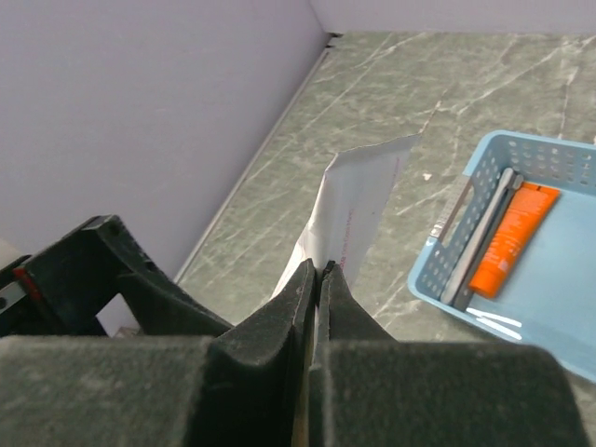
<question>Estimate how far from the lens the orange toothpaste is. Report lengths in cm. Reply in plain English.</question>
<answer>The camera's distance to the orange toothpaste comes out to 44.5 cm.</answer>
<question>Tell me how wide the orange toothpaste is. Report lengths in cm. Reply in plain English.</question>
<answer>Measured across, the orange toothpaste comes to 3.4 cm.</answer>
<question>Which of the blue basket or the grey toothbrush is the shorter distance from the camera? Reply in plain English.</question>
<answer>Measured from the camera, the closer of the blue basket and the grey toothbrush is the blue basket.</answer>
